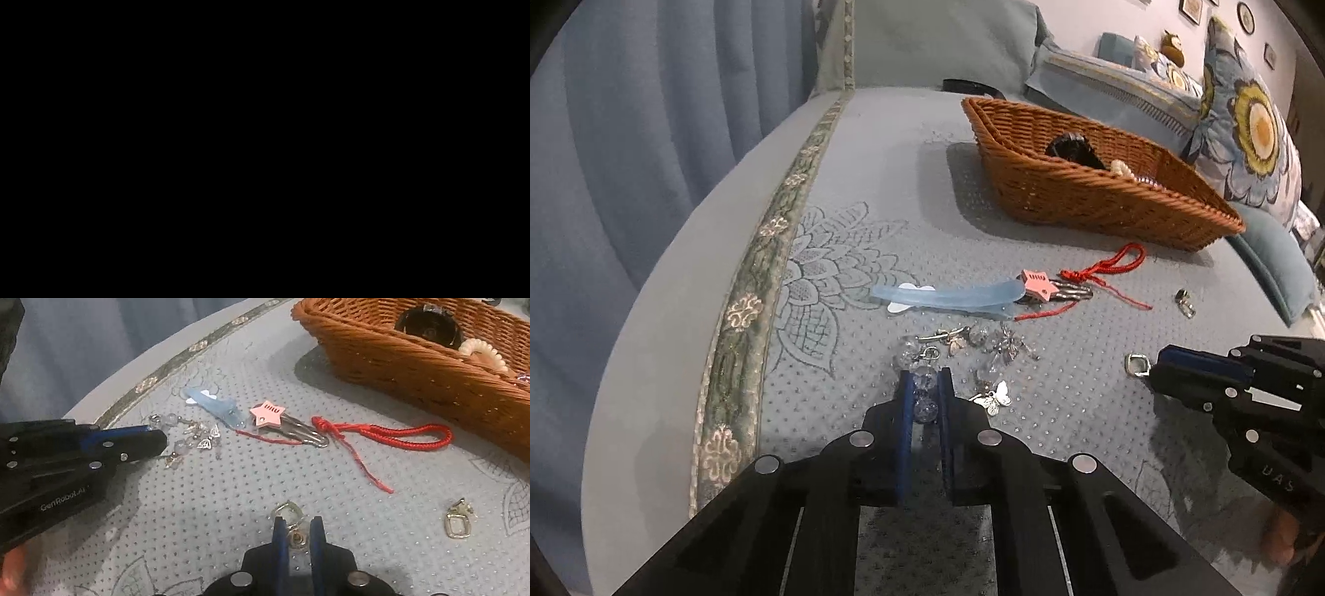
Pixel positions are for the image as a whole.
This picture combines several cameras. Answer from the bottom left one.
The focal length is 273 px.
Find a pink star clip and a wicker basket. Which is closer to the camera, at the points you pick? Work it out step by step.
Pink star clip: pixel (268, 413), depth ~ 17.7 cm
Wicker basket: pixel (499, 404), depth ~ 12.8 cm
Compare the depths: 12.8 < 17.7
Answer: wicker basket
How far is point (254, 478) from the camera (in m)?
0.156
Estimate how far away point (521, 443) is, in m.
0.139
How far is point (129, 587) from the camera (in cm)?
11.2
